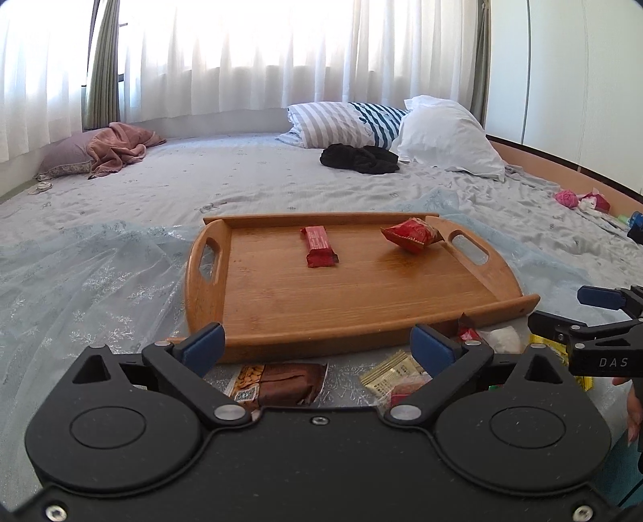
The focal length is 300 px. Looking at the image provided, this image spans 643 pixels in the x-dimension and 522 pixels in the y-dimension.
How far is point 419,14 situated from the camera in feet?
4.41

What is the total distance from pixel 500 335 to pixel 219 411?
25.3cm

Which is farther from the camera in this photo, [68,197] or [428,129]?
[428,129]

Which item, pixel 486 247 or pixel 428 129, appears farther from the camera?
pixel 428 129

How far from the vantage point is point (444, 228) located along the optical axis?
1.420 feet

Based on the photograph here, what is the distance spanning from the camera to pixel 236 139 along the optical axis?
1364 mm

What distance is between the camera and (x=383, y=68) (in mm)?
1521

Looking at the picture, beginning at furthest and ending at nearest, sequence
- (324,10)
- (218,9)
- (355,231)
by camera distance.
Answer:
(324,10), (218,9), (355,231)

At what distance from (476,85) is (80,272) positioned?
221.4cm

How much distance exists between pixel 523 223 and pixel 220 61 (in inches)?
63.19

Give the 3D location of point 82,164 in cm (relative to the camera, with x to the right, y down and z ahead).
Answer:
(-88.9, -33.2, 82.0)

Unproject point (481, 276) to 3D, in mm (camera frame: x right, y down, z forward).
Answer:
(200, 29, 336)

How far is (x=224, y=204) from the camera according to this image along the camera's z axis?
534 mm

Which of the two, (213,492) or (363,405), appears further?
(363,405)

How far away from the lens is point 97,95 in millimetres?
1066

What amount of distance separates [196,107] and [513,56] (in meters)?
1.83

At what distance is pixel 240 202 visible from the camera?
0.54 metres

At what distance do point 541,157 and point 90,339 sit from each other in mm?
1724

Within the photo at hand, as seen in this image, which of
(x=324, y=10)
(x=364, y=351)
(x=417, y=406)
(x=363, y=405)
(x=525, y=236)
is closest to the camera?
(x=417, y=406)

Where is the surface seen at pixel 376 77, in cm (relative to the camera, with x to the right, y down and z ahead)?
(33.4, -105.3, 155.3)

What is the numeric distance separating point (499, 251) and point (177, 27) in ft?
5.92

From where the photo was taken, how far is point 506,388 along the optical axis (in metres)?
0.06

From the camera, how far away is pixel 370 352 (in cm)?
23.6
